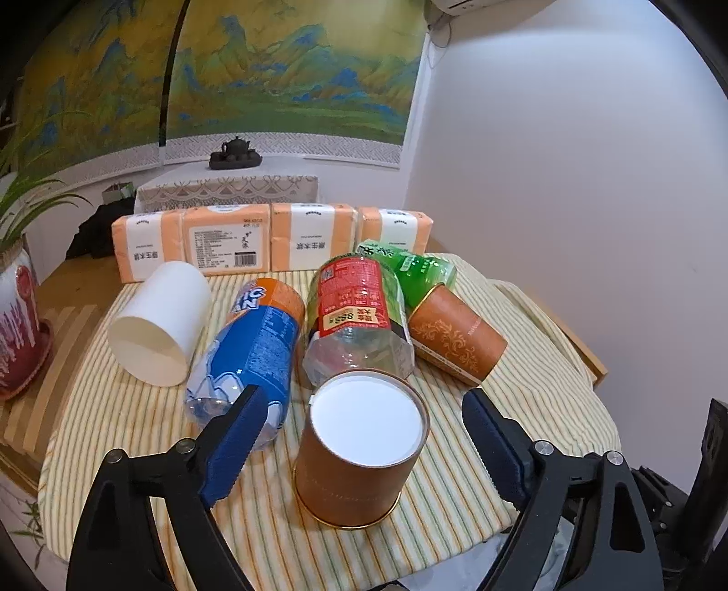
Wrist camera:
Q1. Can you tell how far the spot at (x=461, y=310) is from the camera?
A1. roughly 9.5 inches

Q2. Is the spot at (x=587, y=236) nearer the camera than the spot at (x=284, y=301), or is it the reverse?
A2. the spot at (x=284, y=301)

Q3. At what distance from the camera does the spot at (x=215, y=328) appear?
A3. roughly 10.2 inches

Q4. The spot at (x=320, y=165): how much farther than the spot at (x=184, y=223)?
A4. roughly 49.0 inches

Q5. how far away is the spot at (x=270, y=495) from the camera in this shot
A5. roughly 5.6 inches

